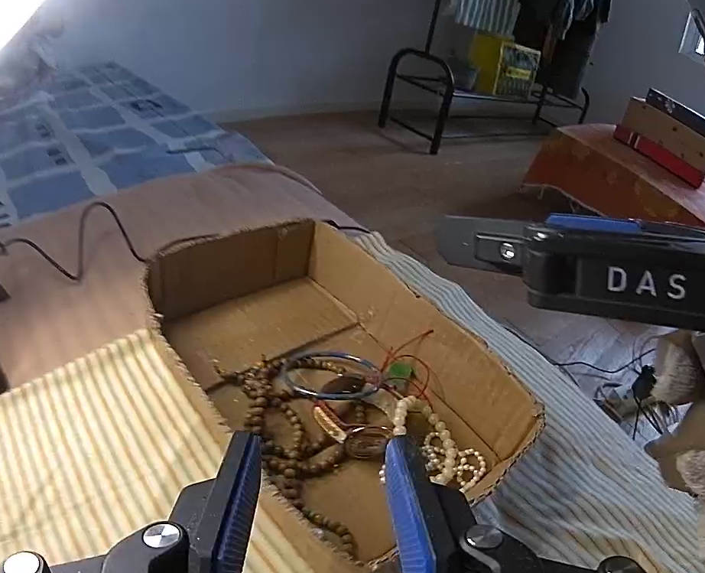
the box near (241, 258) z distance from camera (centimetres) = 38
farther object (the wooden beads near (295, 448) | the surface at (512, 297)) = surface at (512, 297)
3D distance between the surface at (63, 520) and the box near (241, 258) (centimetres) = 24
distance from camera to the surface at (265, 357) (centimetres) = 34
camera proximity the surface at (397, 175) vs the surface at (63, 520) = surface at (63, 520)
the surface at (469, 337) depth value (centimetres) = 33
